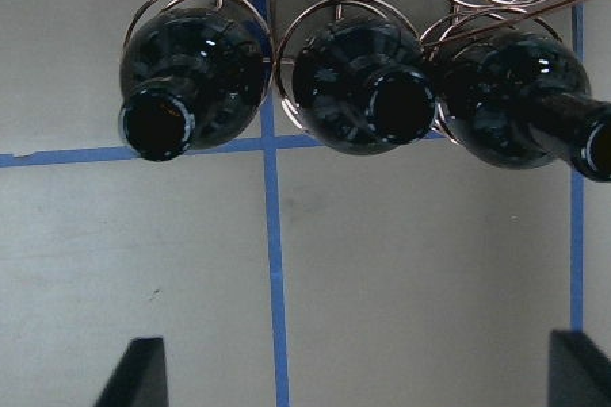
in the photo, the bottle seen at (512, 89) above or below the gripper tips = above
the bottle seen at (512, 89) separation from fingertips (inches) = 7
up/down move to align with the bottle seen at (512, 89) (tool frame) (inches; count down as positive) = -2
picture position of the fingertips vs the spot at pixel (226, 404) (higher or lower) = higher
